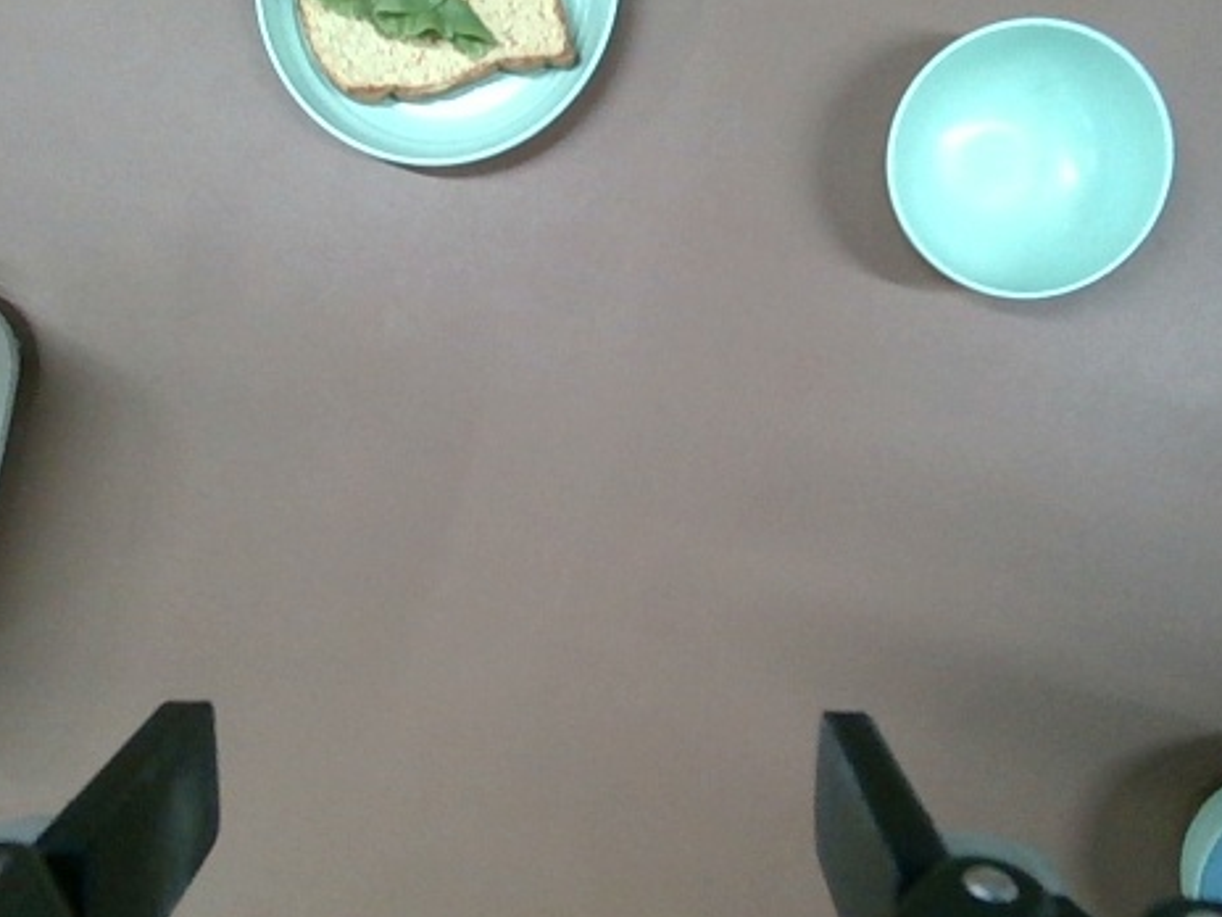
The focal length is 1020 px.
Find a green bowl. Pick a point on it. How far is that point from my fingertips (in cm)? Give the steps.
Where the fingertips would meet: pixel (518, 766), depth: about 16.4 cm
Green bowl: pixel (1033, 130), depth: about 53.4 cm
Forward = object depth - fingertip depth = 53.4 - 16.4 = 37.0 cm
Right of the fingertips: about 24.8 cm
Down from the fingertips: about -19.4 cm
Distance = sqrt(forward^2 + right^2 + down^2) = sqrt(37.0^2 + 24.8^2 + (-19.4)^2) = 48.6 cm
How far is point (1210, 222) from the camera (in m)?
0.541
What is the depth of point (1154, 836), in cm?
56.7
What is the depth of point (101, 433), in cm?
60.9
